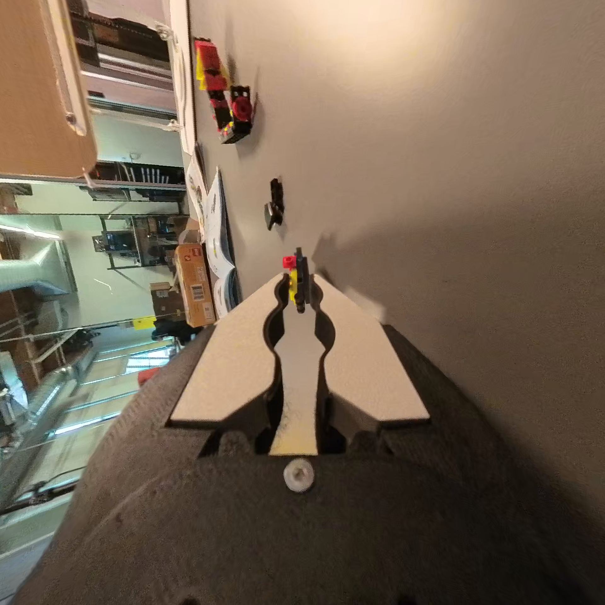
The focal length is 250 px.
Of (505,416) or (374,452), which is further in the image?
(505,416)

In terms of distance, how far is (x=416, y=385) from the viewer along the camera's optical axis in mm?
73

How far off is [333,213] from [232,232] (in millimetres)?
216

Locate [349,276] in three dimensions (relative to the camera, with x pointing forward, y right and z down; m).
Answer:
(0.140, 0.026, -0.014)

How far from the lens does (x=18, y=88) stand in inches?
14.10

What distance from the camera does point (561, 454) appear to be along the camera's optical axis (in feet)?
0.234

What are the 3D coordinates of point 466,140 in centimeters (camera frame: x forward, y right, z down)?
(8.1, 5.2, -5.2)

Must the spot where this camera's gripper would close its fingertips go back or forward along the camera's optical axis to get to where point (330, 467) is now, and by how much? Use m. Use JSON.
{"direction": "back", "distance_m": 0.101}

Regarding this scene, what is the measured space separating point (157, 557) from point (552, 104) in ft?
0.414

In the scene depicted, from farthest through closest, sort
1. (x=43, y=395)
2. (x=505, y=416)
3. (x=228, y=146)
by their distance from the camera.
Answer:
(x=43, y=395), (x=228, y=146), (x=505, y=416)

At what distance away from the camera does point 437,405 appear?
68mm

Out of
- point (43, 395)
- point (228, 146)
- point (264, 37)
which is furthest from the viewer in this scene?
point (43, 395)

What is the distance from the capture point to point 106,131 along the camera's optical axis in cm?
344.5

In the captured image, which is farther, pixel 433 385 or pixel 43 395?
pixel 43 395

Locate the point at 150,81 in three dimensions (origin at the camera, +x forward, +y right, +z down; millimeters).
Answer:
(3626, -2168, -3162)

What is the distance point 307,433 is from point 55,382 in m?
6.359

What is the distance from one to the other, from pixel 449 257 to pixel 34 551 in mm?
3919

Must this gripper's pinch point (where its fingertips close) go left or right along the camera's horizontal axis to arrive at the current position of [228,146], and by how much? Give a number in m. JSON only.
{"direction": "left", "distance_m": 0.084}

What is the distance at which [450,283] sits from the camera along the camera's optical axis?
92 millimetres

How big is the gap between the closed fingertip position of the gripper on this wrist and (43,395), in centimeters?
598.2

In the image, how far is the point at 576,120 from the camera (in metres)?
0.060

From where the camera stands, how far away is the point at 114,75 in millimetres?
3400

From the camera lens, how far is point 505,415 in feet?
0.270

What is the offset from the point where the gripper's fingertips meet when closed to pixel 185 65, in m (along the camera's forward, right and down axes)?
(0.250, -0.186, -0.361)

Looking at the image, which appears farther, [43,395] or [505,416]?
[43,395]

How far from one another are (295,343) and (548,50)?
0.189m

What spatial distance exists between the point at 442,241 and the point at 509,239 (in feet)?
0.067
